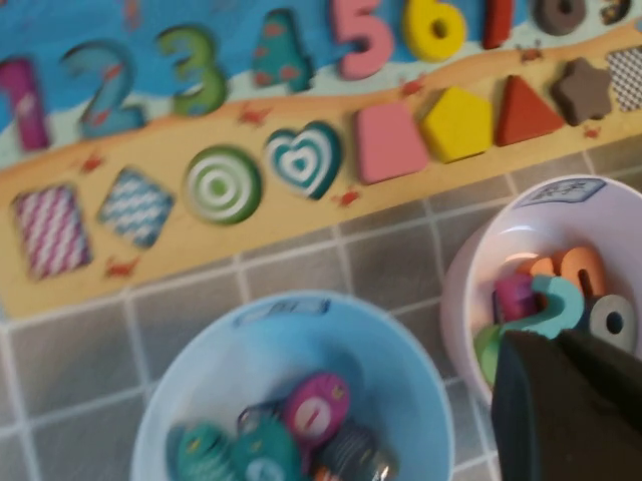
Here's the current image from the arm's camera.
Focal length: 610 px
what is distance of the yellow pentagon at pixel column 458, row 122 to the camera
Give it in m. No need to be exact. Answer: 0.28 m.
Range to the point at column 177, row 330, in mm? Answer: 268 mm.
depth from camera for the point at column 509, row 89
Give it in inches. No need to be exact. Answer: 12 in.
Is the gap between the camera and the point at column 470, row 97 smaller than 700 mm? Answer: Yes.
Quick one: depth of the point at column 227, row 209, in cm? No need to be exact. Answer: 27 cm.
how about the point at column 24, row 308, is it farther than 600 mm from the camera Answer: No.
